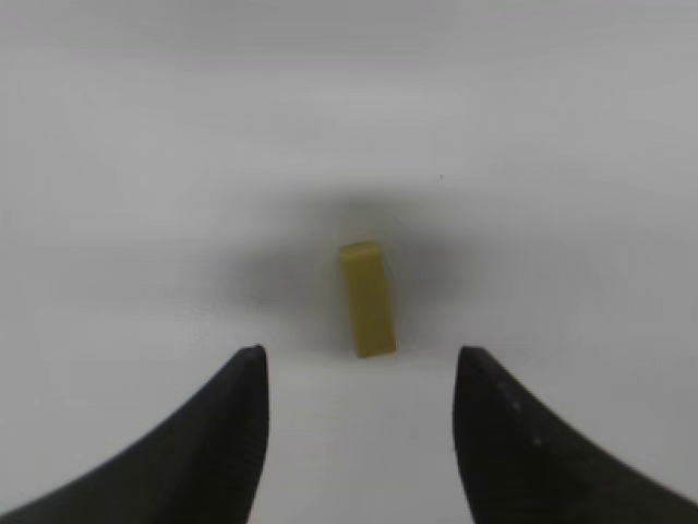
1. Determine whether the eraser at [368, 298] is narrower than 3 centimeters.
Yes.
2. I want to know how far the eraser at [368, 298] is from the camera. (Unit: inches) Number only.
6.4
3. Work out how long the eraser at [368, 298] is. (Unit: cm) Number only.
3.5
